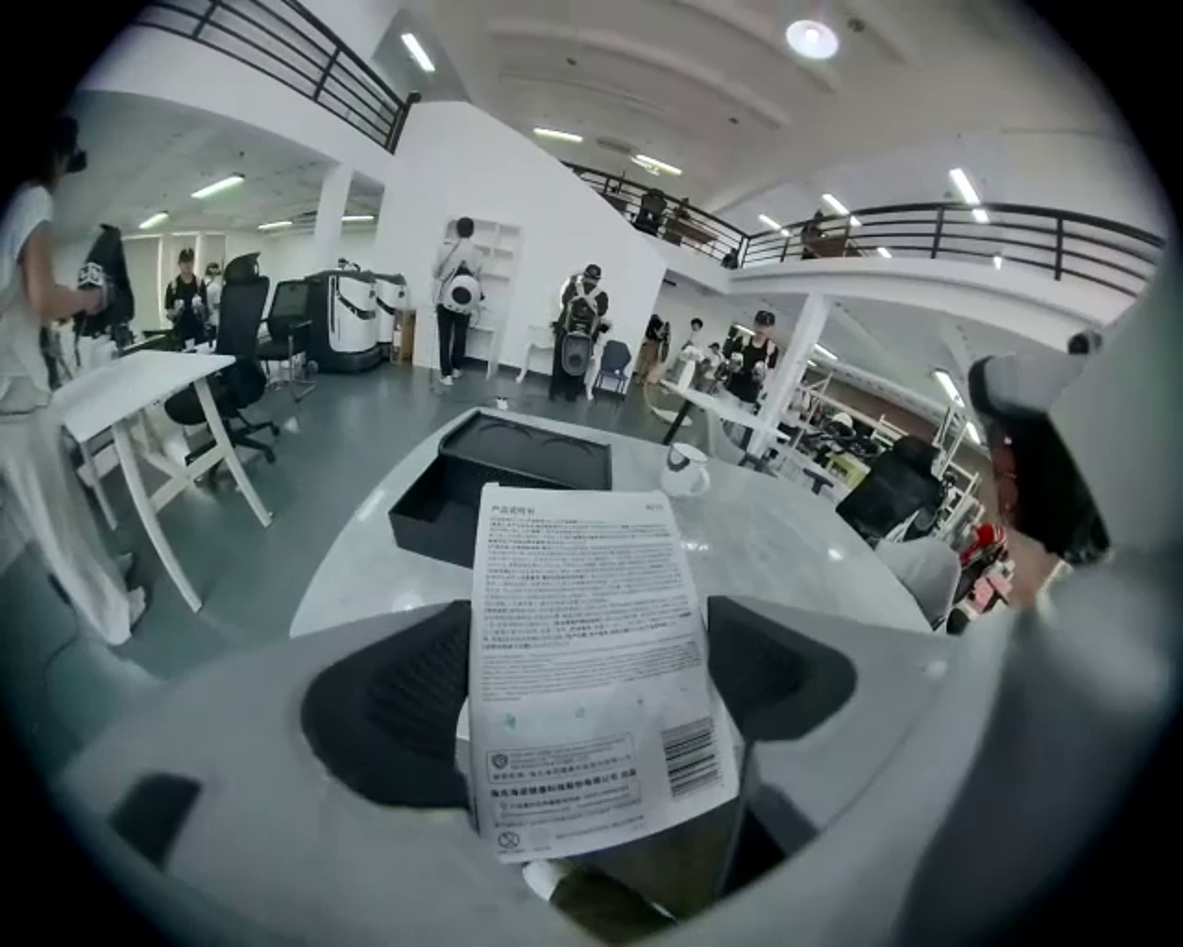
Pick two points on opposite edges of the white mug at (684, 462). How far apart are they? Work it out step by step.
Actual size ≈ 10.6 cm
Opposite edges: (684, 444), (684, 496)
Size in pixels = 496 − 444 = 52 px
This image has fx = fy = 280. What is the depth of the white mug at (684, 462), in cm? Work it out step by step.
Distance = focal length × actual size ÷ size in pixels = 280 × 10.6 ÷ 52 = 57.1 cm
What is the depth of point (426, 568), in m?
0.286
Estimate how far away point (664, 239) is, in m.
4.475
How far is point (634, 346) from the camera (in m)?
3.849
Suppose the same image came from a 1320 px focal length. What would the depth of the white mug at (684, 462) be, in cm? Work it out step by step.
Distance = focal length × actual size ÷ size in pixels = 1320 × 10.6 ÷ 52 = 269.1 cm
